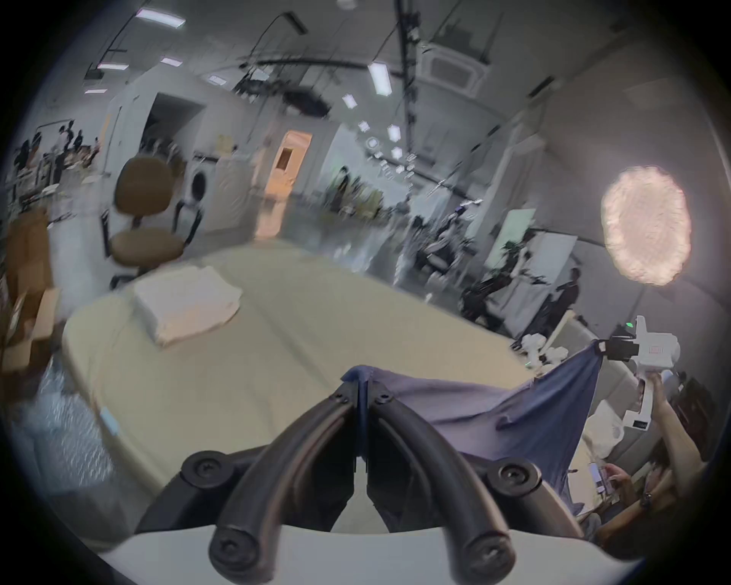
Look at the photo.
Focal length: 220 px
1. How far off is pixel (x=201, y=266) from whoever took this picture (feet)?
2.0ft
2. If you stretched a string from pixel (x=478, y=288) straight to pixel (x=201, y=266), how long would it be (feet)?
10.1ft
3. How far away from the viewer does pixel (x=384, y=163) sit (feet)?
21.2ft
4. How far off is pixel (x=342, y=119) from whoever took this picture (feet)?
18.4ft
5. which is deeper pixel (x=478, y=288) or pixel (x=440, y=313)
Pixel (x=478, y=288)
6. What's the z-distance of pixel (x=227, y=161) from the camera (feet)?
5.2ft
